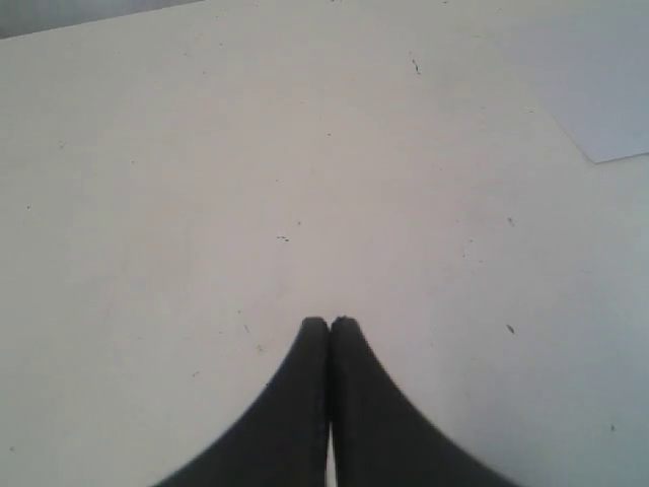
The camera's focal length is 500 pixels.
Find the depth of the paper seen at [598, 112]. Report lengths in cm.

35.5 cm.

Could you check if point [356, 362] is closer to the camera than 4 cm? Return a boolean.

False

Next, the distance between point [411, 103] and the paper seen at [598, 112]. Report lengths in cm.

13.5 cm.

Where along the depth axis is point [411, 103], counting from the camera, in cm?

41.1 cm.

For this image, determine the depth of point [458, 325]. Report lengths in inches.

10.0 in.

